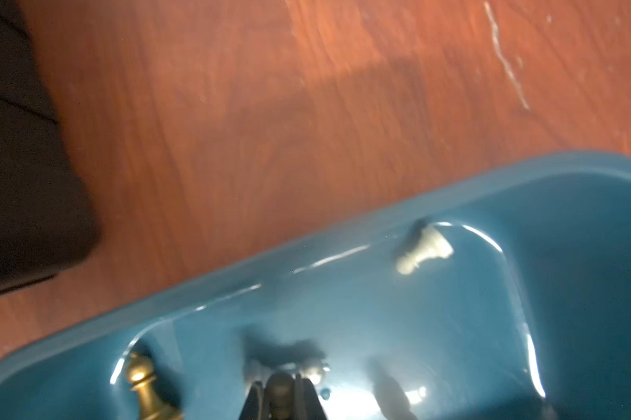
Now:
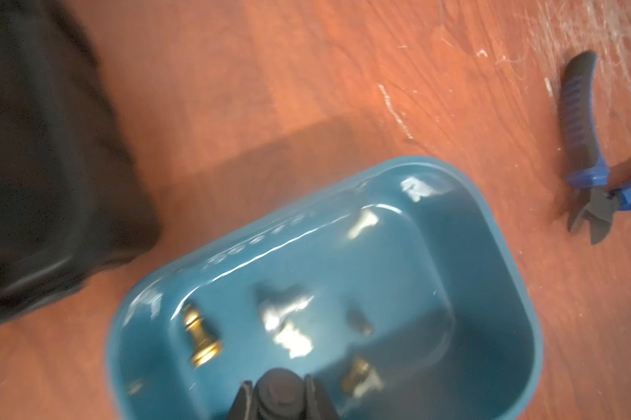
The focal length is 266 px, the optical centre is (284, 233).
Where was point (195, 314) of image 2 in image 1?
[146, 368]
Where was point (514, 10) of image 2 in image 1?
out of view
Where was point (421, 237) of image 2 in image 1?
[518, 281]
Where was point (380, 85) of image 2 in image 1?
[486, 4]
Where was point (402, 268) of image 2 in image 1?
[477, 327]
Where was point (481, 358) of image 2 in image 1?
out of view
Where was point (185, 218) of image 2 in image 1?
[138, 217]
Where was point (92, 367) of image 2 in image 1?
hidden
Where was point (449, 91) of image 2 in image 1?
[615, 23]
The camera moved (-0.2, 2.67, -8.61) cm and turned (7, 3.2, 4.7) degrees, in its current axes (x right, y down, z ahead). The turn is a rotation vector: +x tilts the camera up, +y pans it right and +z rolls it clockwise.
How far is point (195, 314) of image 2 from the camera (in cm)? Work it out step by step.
Match in image 1: (146, 368)
Lens distortion: small, but non-square pixels can throw off triangulation
Depth ≈ 21.3 cm
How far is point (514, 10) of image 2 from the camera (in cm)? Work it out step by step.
Match in image 1: out of view, so can't triangulate
Depth ≈ 23.6 cm
